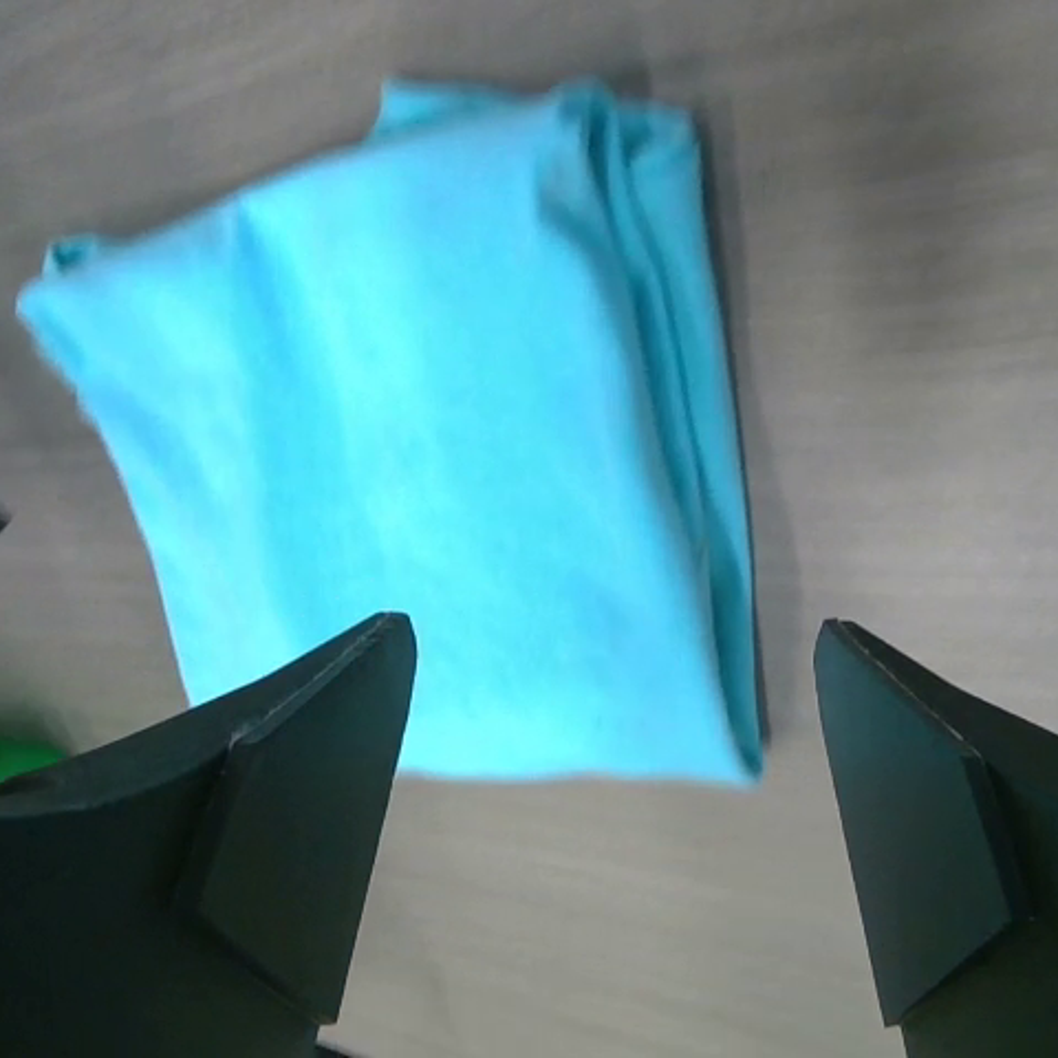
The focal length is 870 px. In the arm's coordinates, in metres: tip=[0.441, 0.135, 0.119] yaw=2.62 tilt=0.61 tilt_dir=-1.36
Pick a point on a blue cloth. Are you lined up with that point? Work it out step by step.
Blue cloth: pixel (413, 375)
Where the gripper would land if lowered vertically: (773, 453)
Offset right in the image: about -0.095 m
Offset up in the image: about 0.016 m
Image right, in the arm's axes = (cos(yaw), sin(yaw)) = (cos(2.62), sin(2.62)) = (-0.867, 0.498)
Image up, in the arm's axes = (-sin(yaw), cos(yaw)) = (-0.498, -0.867)
Move = offset right * image right + offset up * image up = -0.095 * (-0.867, 0.498) + 0.016 * (-0.498, -0.867) = (0.074, -0.061) m
Goal = tip + move = (0.441, 0.135) + (0.074, -0.061) = (0.515, 0.074) m
Distance to move = sqrt(0.074^2 + (-0.061)^2) = 0.096 m
Lined up (within 0.02 m)? 0.096 >= 0.02, so no
